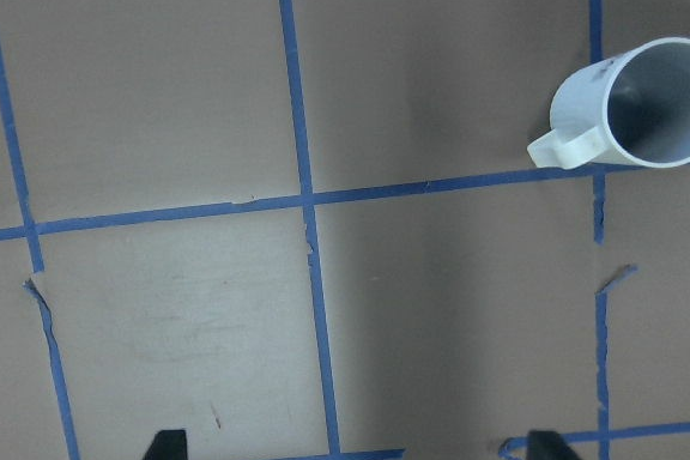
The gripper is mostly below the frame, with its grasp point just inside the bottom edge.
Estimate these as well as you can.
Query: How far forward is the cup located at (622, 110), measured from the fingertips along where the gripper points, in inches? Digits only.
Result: 12.0
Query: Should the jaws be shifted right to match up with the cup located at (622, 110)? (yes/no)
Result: Yes.
